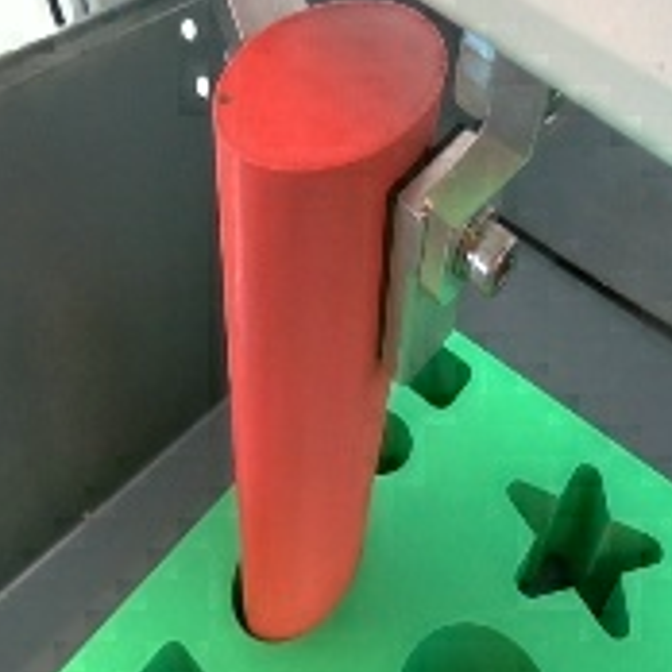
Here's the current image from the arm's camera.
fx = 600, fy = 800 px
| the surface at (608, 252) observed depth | 38 cm |
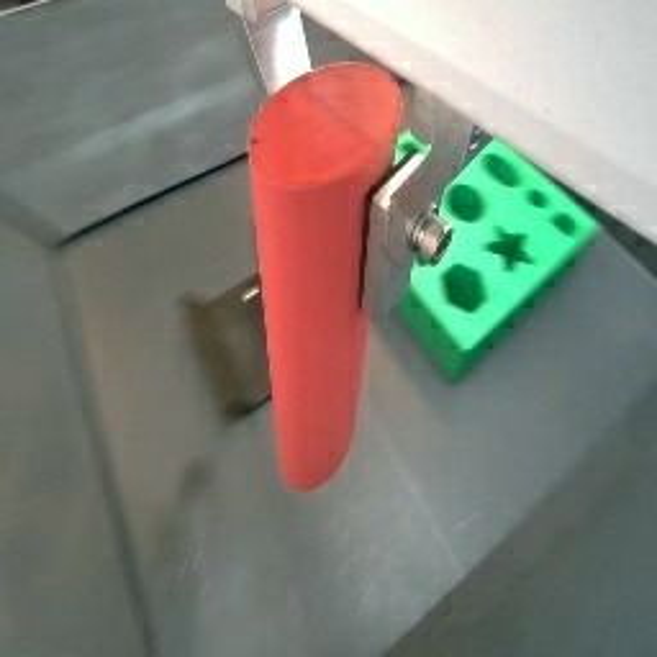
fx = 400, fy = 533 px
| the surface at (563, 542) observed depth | 33 cm |
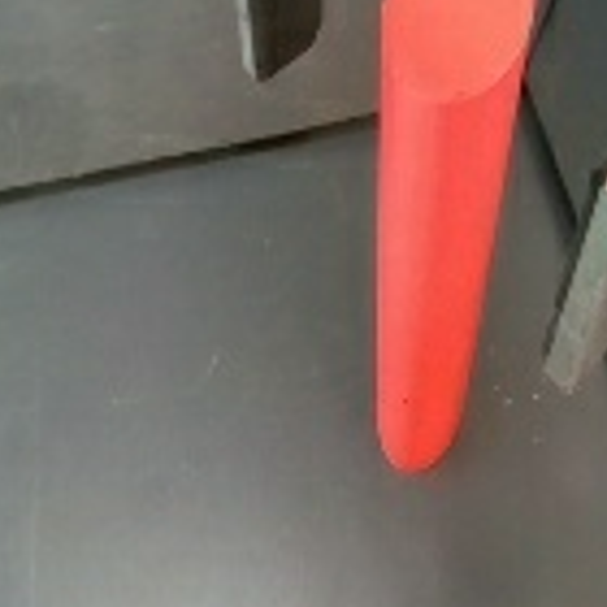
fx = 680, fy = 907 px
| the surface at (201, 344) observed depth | 31 cm |
